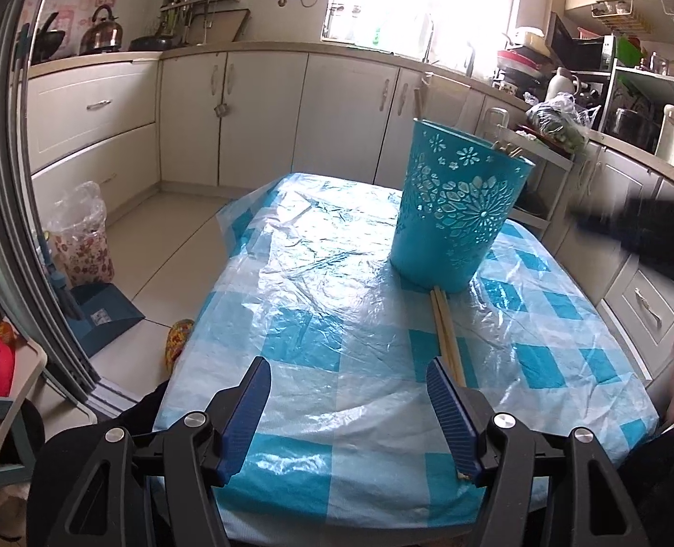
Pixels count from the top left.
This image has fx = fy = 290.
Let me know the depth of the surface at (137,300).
Seen from the camera, the surface at (137,300) lies at a depth of 75.4 cm.
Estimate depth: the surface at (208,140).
The camera is separated from the surface at (208,140) by 119.5 cm.
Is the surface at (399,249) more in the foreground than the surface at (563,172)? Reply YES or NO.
YES
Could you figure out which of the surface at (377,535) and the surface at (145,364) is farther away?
In terms of distance to the camera, between the surface at (377,535) and the surface at (145,364) the larger belongs to the surface at (145,364).
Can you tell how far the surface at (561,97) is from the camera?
From the lens, the surface at (561,97) is about 71.7 cm away.
